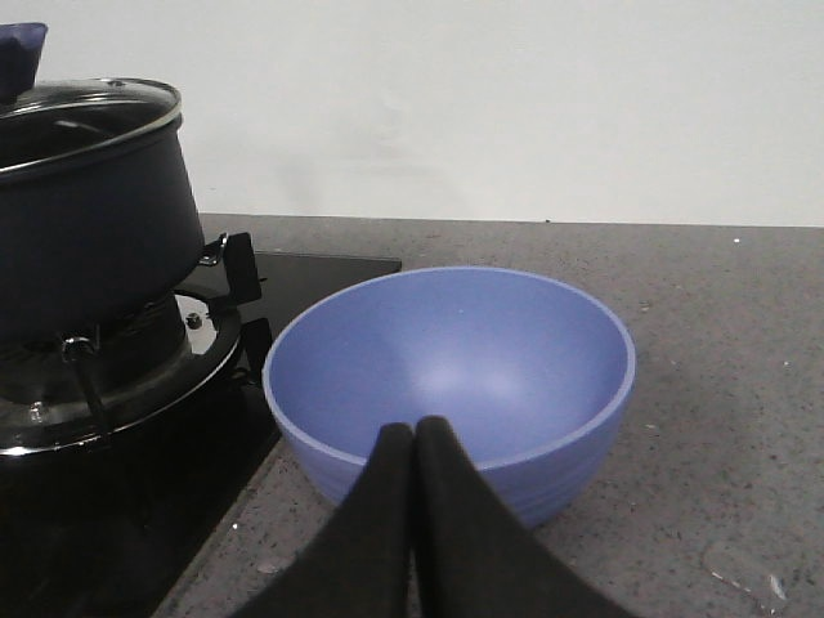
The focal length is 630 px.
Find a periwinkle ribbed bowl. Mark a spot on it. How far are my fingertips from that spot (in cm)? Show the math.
Where the fingertips would meet: at (420, 466), depth ≈ 11.7 cm
Periwinkle ribbed bowl: at (513, 354), depth ≈ 32.1 cm
Ahead = object depth - fingertip depth = 32.1 - 11.7 = 20.4 cm
Right of the fingertips ≈ 4.8 cm
Down from the fingertips ≈ -0.2 cm
Straight-line distance = √(ahead² + right² + down²) = √(20.4² + 4.8² + (-0.2)²) = 21.0 cm
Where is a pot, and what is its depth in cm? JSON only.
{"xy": [101, 232], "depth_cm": 30.2}
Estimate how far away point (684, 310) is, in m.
0.408
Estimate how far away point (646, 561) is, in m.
0.244
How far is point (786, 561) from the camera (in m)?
0.239
